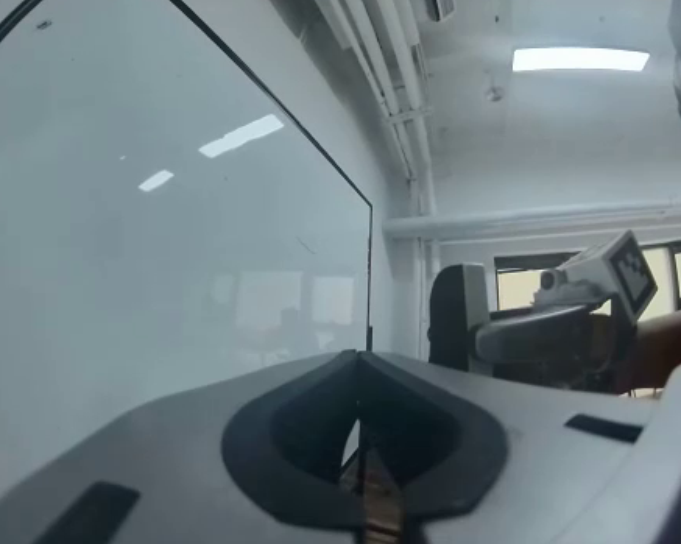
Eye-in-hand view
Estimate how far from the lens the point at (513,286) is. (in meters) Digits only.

2.41

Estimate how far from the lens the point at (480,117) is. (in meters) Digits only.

2.23

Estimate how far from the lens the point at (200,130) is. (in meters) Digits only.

0.34

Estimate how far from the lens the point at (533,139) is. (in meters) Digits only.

2.21

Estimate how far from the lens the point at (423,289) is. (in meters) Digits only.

2.56

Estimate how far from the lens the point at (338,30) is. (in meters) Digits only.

1.07

